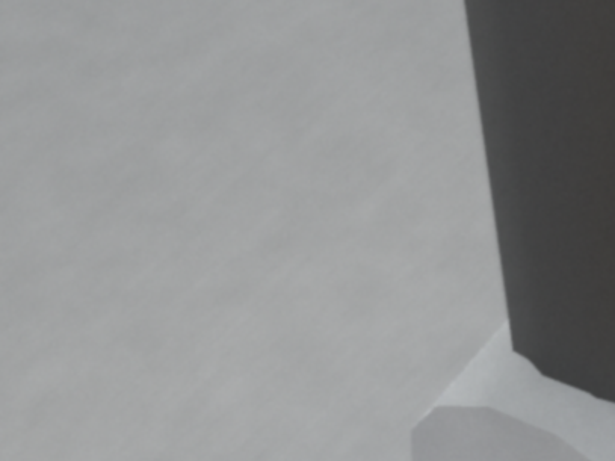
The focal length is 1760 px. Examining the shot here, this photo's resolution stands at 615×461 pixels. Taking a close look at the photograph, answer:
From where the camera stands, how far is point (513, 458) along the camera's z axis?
0.435m

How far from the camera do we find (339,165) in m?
2.042

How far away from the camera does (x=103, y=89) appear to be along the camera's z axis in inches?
89.93

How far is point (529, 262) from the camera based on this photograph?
0.403 meters

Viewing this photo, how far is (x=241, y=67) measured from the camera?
2247 millimetres

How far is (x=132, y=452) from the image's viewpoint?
5.809 ft
